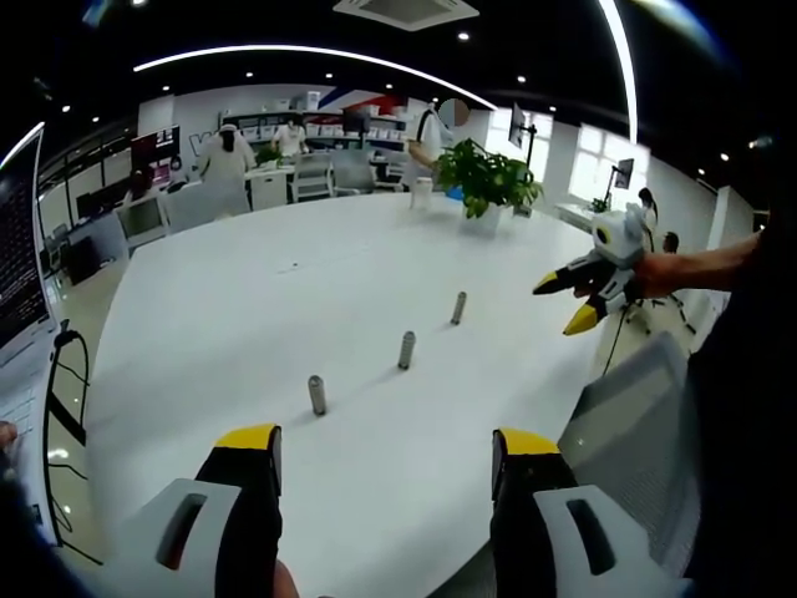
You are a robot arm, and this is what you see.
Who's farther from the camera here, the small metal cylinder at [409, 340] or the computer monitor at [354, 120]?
The computer monitor
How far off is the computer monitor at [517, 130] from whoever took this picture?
About 163.4 centimeters
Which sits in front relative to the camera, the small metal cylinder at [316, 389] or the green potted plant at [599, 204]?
The small metal cylinder
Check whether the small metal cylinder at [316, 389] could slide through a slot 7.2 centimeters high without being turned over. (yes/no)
Yes
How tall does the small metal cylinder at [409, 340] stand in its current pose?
About 5.4 centimeters
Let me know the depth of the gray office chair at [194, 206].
About 89.2 centimeters
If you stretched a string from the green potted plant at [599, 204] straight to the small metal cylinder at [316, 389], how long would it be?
About 444.2 centimeters
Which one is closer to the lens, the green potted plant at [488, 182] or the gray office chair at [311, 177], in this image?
The green potted plant
